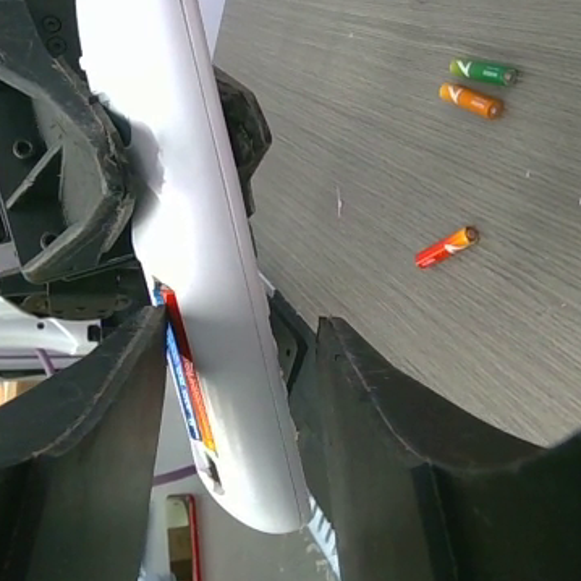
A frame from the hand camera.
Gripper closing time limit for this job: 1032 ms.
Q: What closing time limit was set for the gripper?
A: 1032 ms
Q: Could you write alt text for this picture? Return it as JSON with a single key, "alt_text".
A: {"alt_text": "Wrist view of a robot's dark gripper near a white device with an open battery compartment, with three loose batteries on a grey table."}
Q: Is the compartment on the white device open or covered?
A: The compartment is open, with its contents exposed.
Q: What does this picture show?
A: A white device with batteries in its open compartment is seen close up between dark gripper parts, above a grey streaked surface where green, orange and red-and-yellow batteries lie.
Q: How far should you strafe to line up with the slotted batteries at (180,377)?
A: left by 14 mm
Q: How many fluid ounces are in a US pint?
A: 16 fluid ounces
